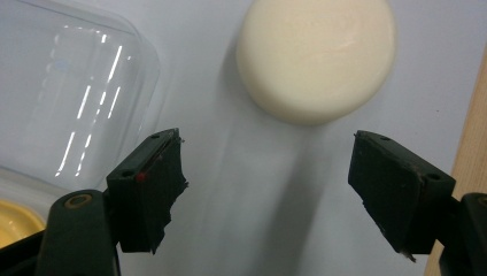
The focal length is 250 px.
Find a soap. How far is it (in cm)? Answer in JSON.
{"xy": [317, 44], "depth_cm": 9.7}
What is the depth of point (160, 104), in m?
0.136
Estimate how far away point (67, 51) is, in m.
0.140
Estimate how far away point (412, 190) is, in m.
0.065
